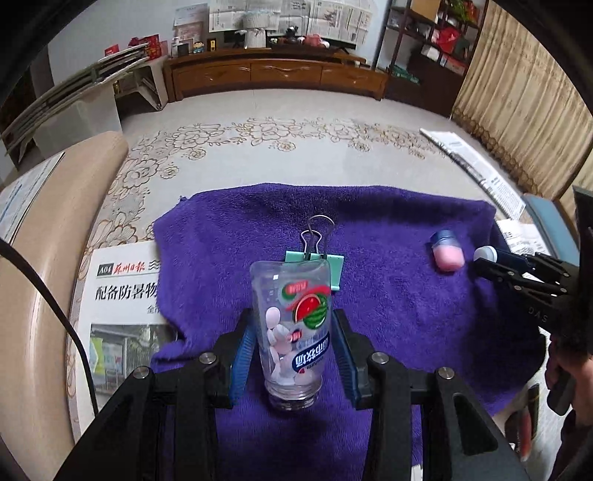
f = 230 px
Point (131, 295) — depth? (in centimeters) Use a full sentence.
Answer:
Relative to the camera, point (131, 295) sits at a depth of 15.2 cm.
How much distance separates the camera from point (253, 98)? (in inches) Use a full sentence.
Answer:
Measured from the camera, point (253, 98) is 52.6 in away.
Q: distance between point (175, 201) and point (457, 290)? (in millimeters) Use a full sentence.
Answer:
A string stretched from point (175, 201) to point (457, 290) would measure 293 mm.
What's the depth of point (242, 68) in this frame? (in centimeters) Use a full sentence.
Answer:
Point (242, 68) has a depth from the camera of 124.8 cm.
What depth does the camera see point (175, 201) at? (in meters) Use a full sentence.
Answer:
Point (175, 201) sits 0.208 m from the camera.
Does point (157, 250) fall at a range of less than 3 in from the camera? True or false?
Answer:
False.
